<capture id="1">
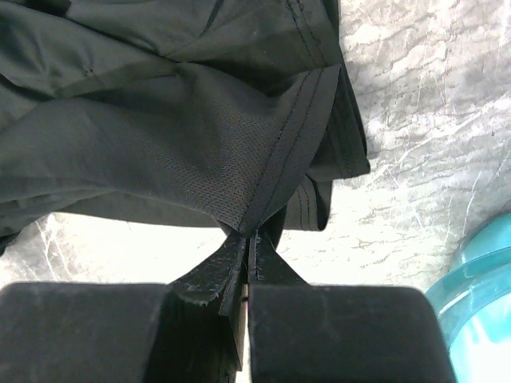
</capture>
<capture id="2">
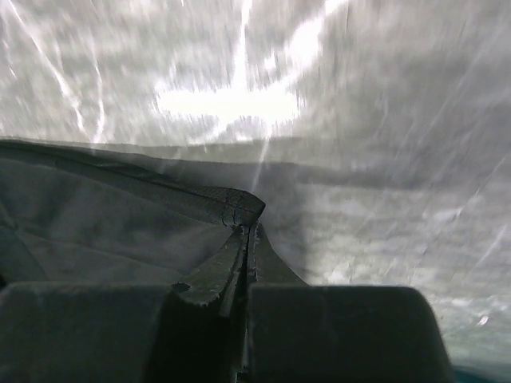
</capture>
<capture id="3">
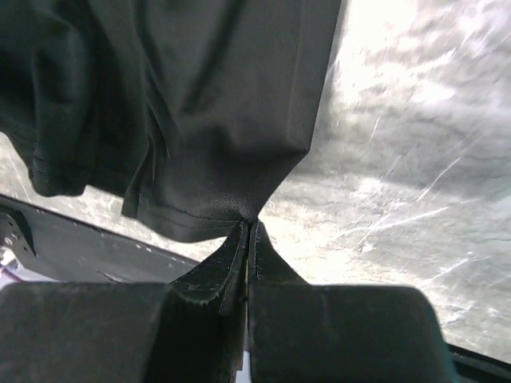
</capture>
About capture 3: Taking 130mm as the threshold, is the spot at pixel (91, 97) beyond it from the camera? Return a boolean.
true
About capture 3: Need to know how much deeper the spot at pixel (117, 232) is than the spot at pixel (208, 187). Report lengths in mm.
92mm
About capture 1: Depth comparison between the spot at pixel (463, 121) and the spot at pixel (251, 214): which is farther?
the spot at pixel (463, 121)
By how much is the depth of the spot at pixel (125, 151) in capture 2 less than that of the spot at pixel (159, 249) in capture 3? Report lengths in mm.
93mm
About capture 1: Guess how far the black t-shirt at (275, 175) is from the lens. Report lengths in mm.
162mm
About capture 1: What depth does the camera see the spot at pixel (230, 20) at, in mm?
197mm
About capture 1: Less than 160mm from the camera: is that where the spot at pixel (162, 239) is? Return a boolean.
false
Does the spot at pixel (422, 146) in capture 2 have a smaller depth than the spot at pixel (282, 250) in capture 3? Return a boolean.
true
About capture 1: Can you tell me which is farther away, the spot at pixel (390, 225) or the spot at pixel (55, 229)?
the spot at pixel (55, 229)
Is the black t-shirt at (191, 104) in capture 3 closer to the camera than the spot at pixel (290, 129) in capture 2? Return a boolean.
false
